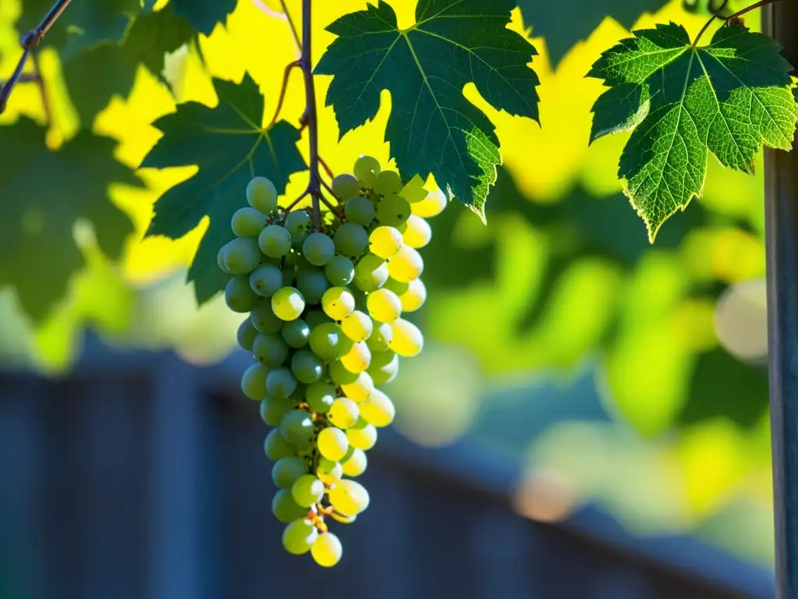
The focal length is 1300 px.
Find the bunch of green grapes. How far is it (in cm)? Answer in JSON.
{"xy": [327, 335], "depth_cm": 55.5}
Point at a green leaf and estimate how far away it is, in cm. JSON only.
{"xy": [220, 170], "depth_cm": 63.3}
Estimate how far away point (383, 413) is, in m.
0.599
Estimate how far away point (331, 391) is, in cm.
57.3
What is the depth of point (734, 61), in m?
0.523
